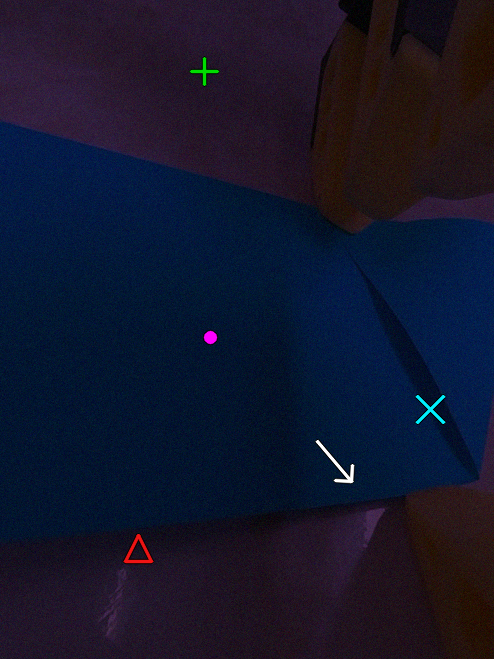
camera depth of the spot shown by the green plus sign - 7.8 in.
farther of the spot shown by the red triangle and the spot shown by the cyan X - The spot shown by the cyan X.
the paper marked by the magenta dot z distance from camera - 3.9 in.
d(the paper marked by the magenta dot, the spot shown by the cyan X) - 2.2 in.
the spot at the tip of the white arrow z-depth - 3.5 in.
